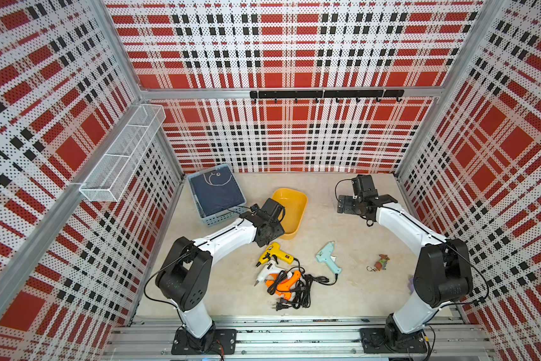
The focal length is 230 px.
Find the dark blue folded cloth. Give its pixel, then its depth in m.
(215, 191), 1.082 m
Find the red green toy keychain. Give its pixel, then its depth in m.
(381, 264), 0.904 m
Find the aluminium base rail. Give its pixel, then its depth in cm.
(265, 346), 74.2 cm
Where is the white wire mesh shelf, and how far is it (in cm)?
(108, 181), 69.5 cm
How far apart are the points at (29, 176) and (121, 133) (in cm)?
29.7
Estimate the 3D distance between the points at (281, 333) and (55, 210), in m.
0.723
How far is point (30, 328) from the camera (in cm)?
52.7
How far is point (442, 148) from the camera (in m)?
0.957
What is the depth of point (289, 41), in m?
0.790
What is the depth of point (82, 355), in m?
0.659
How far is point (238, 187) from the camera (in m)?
1.075
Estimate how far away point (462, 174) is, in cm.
85.6
